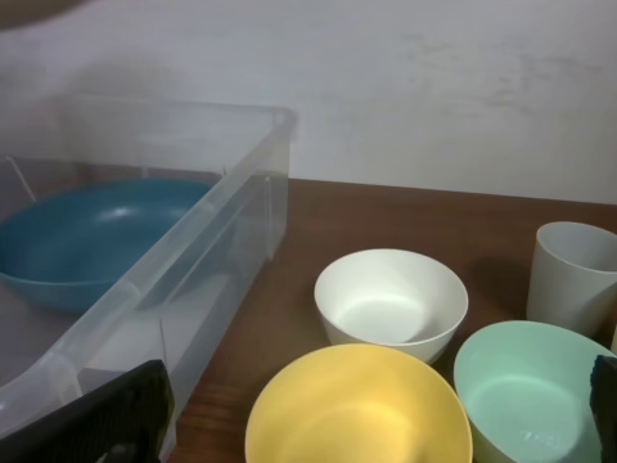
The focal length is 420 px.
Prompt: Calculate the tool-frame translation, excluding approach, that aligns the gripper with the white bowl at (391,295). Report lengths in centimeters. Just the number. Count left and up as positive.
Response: [-2, -14]

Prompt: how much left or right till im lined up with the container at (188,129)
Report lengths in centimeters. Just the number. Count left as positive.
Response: +20

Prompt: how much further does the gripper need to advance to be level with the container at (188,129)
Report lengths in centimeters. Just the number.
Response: 39

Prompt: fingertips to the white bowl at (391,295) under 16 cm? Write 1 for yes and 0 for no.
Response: 0

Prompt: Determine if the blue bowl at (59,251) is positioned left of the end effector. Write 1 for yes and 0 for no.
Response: 1

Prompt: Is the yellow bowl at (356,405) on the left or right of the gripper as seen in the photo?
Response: left

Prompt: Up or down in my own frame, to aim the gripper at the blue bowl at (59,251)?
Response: down

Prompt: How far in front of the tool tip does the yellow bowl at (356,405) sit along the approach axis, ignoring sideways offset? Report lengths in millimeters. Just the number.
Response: 133

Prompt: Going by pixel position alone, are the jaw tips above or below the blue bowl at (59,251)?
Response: below

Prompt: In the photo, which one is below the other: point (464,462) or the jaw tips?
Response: point (464,462)

